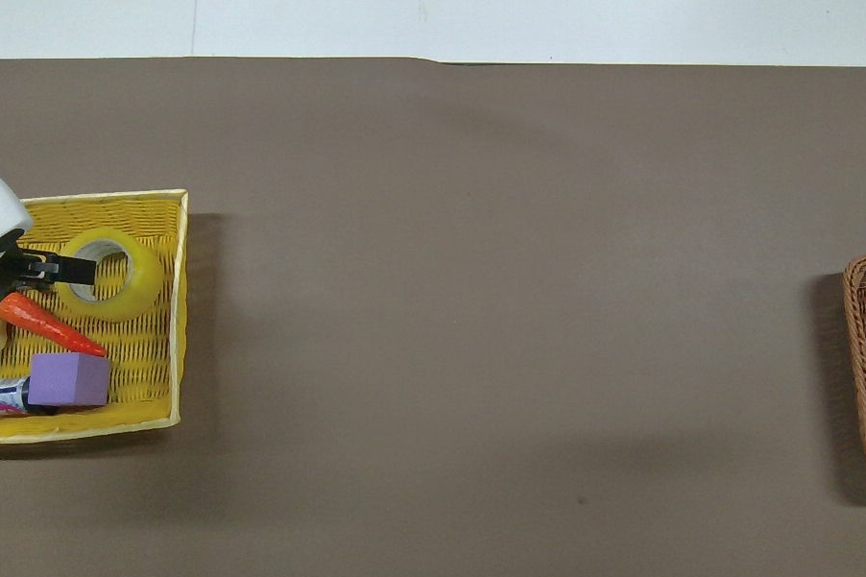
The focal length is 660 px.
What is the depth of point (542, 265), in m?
0.891
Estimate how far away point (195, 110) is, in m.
0.921
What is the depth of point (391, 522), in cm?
84.4
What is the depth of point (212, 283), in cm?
88.2
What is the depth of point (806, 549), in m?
0.847
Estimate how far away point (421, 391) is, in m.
0.864
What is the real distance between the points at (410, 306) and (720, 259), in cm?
42.6
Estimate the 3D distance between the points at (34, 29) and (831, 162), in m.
1.141
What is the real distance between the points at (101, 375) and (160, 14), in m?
0.519
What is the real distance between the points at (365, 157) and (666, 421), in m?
0.541
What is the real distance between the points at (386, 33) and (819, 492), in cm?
85.7
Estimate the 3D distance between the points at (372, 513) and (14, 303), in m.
0.521
